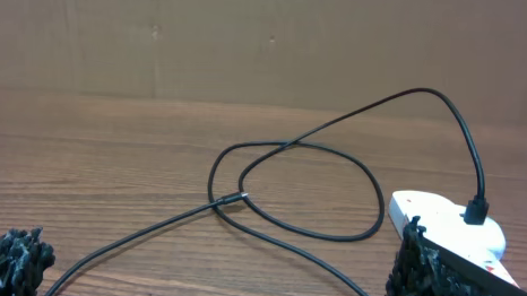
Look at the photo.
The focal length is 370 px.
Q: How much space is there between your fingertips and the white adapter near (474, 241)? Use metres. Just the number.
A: 0.275
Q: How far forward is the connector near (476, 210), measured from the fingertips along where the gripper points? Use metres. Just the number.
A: 0.158
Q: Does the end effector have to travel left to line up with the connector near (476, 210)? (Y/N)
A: N.
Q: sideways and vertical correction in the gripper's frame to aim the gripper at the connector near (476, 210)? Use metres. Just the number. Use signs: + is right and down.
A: 0.199, 0.114
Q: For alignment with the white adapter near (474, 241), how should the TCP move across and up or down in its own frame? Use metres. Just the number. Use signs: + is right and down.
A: 0.194, 0.132
